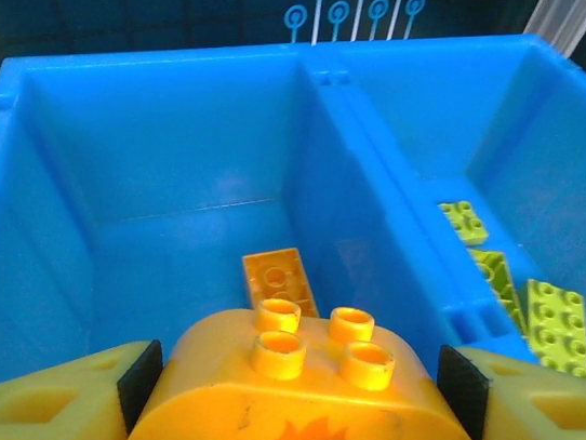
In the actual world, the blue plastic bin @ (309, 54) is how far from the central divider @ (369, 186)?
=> 9.9 centimetres
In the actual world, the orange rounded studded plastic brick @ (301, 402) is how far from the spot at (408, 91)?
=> 23.4 centimetres
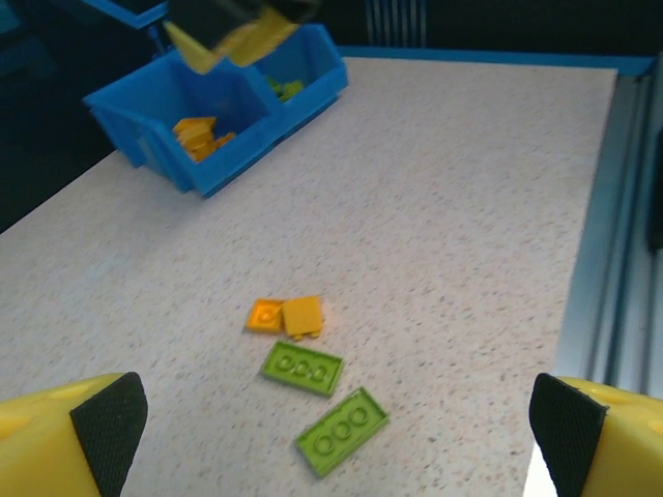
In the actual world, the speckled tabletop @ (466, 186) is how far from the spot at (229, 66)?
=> 35.4 centimetres
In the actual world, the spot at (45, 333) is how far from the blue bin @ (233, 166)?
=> 28.7 centimetres
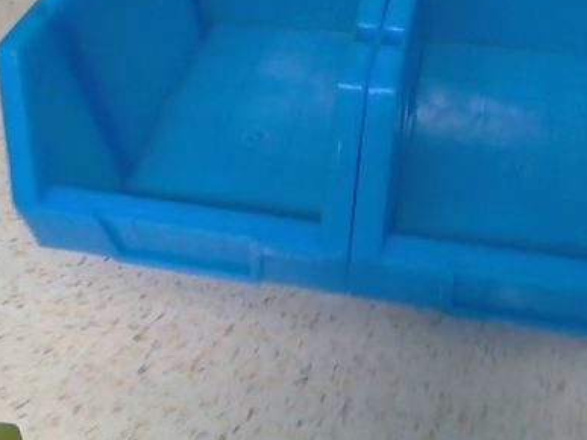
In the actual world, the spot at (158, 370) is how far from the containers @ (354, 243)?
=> 11.0 centimetres
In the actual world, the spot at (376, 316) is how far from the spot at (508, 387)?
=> 6.7 centimetres
